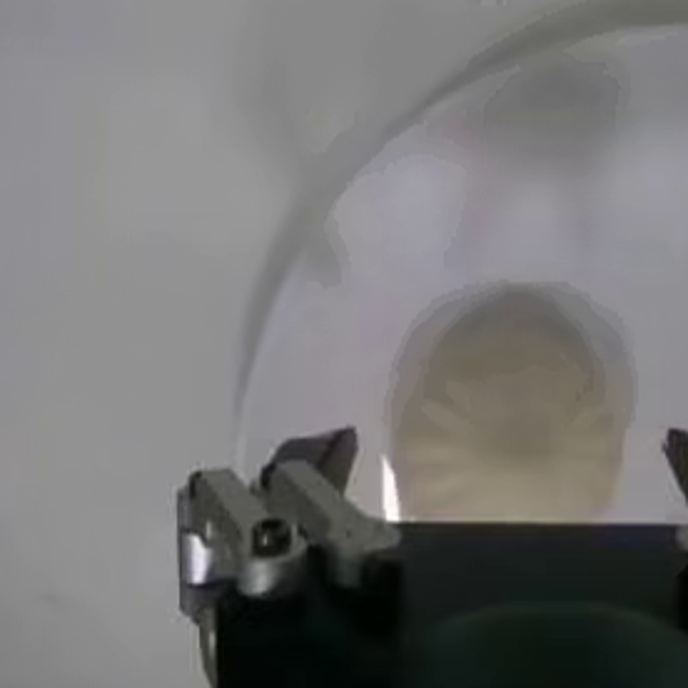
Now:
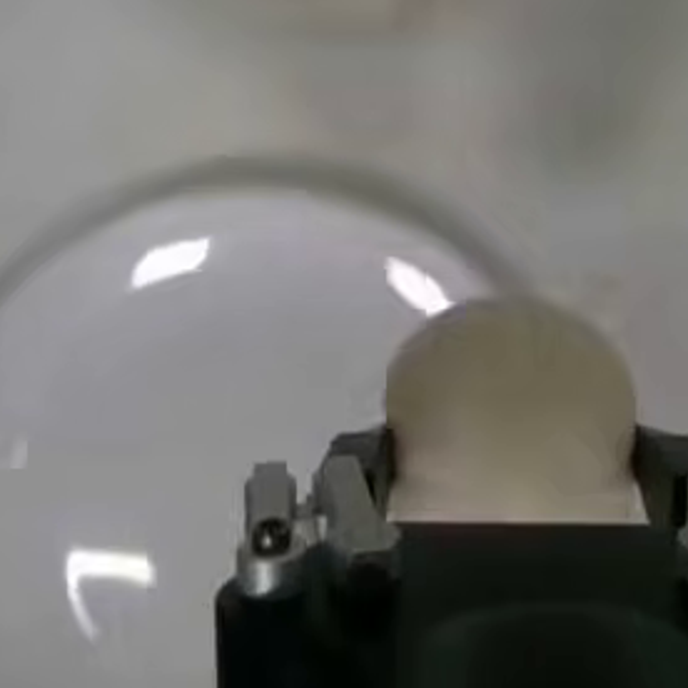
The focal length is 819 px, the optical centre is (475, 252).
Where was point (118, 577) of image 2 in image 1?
hidden
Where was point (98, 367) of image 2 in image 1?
[470, 274]
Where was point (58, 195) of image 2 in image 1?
[416, 39]
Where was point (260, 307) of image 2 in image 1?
[686, 202]
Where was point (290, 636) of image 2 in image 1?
on the gripper
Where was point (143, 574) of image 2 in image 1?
hidden
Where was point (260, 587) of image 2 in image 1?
on the gripper
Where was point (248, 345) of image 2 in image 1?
[666, 254]
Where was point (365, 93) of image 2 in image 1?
out of view
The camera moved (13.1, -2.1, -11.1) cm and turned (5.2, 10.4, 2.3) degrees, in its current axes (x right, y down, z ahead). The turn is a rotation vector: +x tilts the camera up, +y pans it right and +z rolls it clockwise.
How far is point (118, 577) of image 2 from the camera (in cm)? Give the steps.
Same point in image 1: hidden, so can't triangulate
Estimated depth ≈ 39.3 cm
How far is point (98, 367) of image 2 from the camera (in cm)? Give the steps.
Same point in image 1: (470, 274)
Lens distortion: small
Without the rotation = (470, 274) rotated by (-5.2, -10.4, -2.3) degrees = (321, 353)
Disparity in x = 321 - 98 = 223 px
Pixels from centre = 321 - 475 = -154 px
Depth = (focal length * move right - pixels from centre * move ahead) / disparity = (819 * 13.1 - (-154) * (-11.1)) / 223 = (10728.9 - 1709.4) / 223 = 9019.5 / 223 = 40.4 cm
